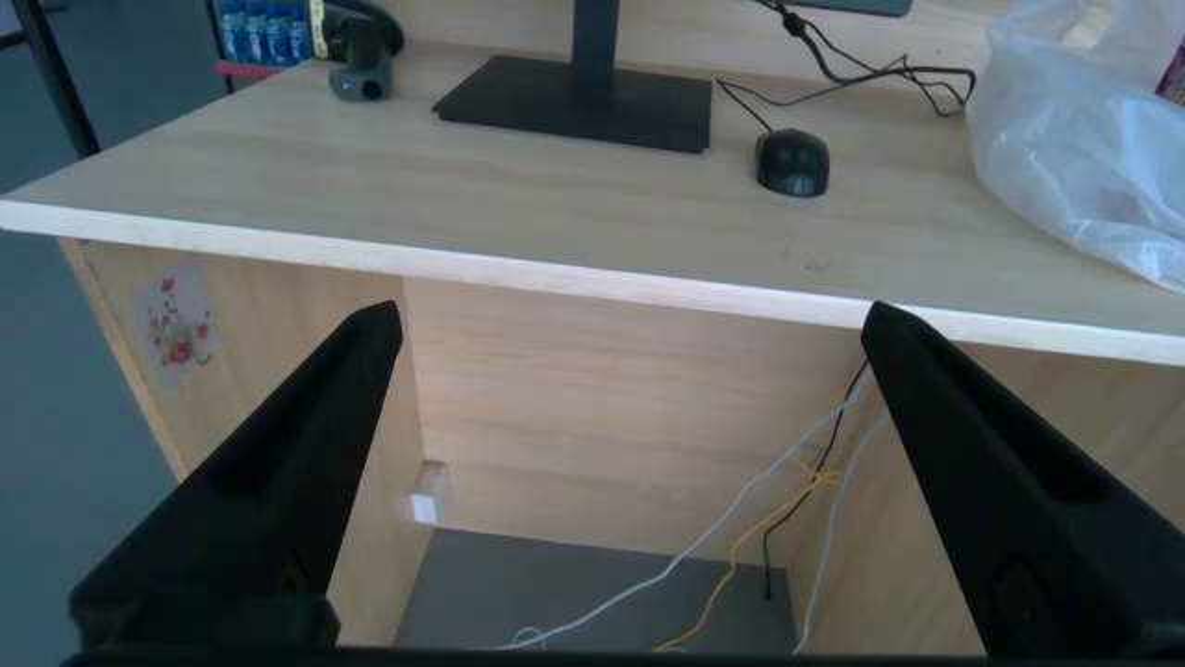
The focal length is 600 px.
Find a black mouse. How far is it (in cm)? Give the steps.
Position in the image: (791, 151)
Opposite edges: (758, 163), (828, 163)
Span in pixels = 828 - 758 = 70 px
Physical span ~ 4.9 cm
Distance = focal length * physical span / span in pixels = 600 * 4.9 / 70 = 42.0 cm
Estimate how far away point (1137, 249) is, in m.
0.35
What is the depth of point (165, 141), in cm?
39.9
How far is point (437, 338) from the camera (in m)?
0.93
